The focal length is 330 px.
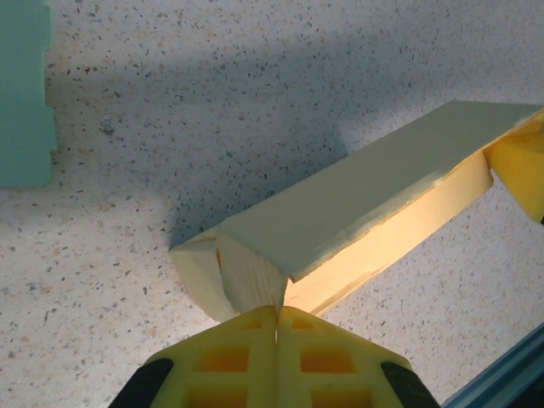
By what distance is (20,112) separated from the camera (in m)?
0.145

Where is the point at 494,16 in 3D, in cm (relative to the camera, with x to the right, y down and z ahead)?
(25.0, -21.0, 36.8)

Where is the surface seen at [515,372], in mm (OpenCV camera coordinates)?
(262, 182, 353)

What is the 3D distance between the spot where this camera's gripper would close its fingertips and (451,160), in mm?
88

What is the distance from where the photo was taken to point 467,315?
0.320 meters

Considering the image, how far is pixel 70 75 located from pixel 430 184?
0.611ft

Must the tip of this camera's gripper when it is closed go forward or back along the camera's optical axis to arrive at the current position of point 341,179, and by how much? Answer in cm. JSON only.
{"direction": "forward", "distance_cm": 3.3}

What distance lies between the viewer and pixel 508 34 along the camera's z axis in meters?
0.381

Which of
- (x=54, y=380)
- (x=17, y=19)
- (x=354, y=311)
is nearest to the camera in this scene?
(x=17, y=19)

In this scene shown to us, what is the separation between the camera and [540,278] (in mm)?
386

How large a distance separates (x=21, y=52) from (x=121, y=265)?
0.112 m

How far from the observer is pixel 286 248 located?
96 millimetres

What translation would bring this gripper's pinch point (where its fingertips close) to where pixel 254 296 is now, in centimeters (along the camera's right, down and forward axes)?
(-0.7, -0.4, 1.4)

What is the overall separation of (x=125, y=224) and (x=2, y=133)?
0.229 feet

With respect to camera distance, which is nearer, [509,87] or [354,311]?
[354,311]

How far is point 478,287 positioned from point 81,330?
347mm

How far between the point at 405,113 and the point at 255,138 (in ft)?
0.498

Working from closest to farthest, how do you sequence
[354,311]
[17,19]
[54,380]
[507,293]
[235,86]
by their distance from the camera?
[17,19] → [54,380] → [235,86] → [354,311] → [507,293]

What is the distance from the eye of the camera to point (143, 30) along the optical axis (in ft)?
0.639

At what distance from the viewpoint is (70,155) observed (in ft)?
0.574

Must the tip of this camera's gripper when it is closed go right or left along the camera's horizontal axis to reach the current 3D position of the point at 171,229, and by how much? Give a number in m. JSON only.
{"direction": "left", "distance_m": 0.061}

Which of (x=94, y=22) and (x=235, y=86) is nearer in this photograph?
(x=94, y=22)

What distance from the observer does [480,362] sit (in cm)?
32.6

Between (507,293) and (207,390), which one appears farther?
(507,293)

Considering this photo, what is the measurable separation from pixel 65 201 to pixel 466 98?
366 millimetres

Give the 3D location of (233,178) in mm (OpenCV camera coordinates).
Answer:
(-25, -16, 217)

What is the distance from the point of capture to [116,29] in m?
0.188
